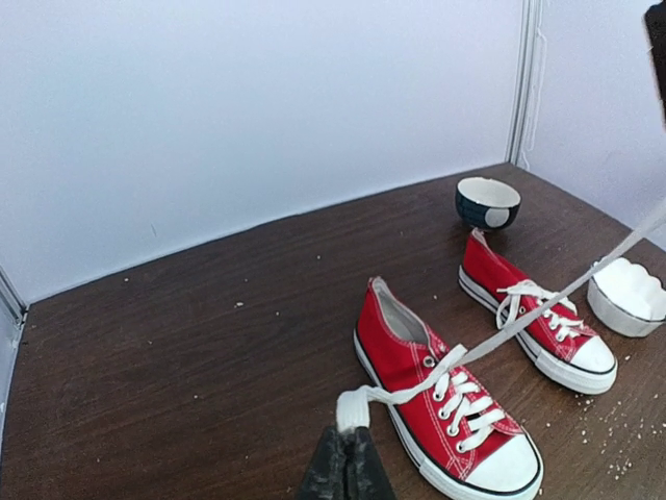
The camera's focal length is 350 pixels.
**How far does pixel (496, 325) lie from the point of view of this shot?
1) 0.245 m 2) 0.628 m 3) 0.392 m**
3

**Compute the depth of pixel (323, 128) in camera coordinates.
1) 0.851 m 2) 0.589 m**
2

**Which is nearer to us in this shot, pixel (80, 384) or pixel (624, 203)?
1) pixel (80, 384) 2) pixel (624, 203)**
1

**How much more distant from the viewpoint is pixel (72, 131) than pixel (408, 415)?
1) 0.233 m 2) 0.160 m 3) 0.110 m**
3

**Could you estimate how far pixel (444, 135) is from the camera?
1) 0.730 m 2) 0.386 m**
1

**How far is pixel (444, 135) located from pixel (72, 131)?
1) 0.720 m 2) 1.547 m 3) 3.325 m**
1

